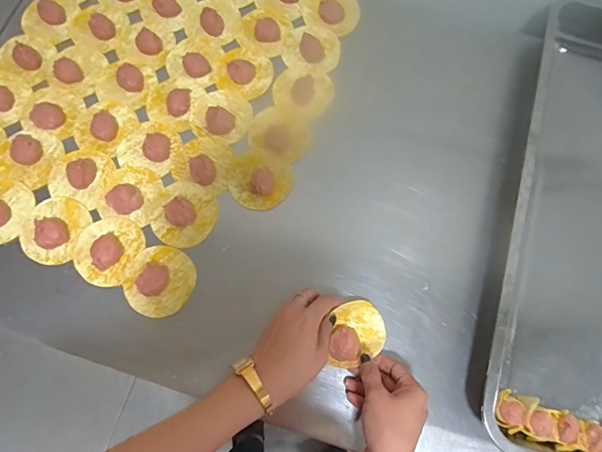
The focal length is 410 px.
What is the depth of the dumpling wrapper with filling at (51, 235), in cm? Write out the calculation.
Opposite edges: (72, 198), (37, 263)
Physical size ≈ 8.8 cm
Apparent size = √((72 - 37)² + (263 - 198)²) = 74 px
Depth = focal length · physical size / apparent size = 410 · 8.8 / 74 = 48.8 cm
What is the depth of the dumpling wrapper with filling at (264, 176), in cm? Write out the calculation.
Opposite edges: (228, 179), (293, 179)
Physical size ≈ 8.2 cm
Apparent size = 293 - 228 = 65 px
Depth = focal length · physical size / apparent size = 410 · 8.2 / 65 = 51.7 cm
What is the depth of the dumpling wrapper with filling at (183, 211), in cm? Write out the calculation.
Opposite edges: (148, 215), (217, 215)
Physical size ≈ 8.6 cm
Apparent size = 217 - 148 = 69 px
Depth = focal length · physical size / apparent size = 410 · 8.6 / 69 = 51.1 cm
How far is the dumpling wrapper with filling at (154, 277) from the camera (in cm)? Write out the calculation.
Opposite edges: (122, 283), (196, 282)
Physical size ≈ 8.7 cm
Apparent size = √((196 - 122)² + (283 - 282)²) = 74 px
Depth = focal length · physical size / apparent size = 410 · 8.7 / 74 = 48.2 cm
